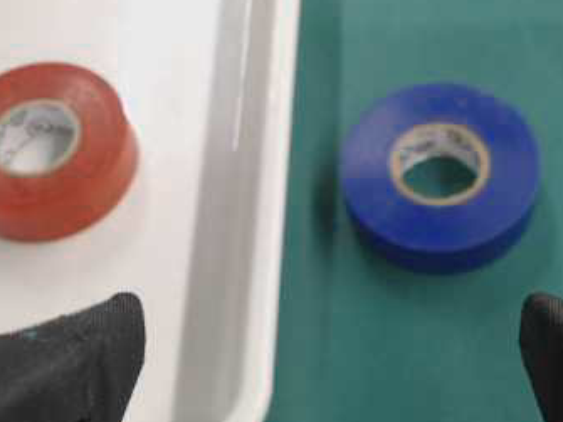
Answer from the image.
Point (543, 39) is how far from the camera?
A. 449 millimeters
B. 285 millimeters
A. 449 millimeters
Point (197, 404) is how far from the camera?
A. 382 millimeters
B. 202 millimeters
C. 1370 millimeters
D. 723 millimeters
A. 382 millimeters
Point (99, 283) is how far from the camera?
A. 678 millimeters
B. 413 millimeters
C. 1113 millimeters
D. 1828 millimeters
B. 413 millimeters
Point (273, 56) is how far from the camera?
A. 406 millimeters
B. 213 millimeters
A. 406 millimeters
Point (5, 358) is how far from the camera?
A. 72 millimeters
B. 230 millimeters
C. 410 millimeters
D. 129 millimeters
D. 129 millimeters
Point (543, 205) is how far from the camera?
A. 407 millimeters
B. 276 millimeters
A. 407 millimeters
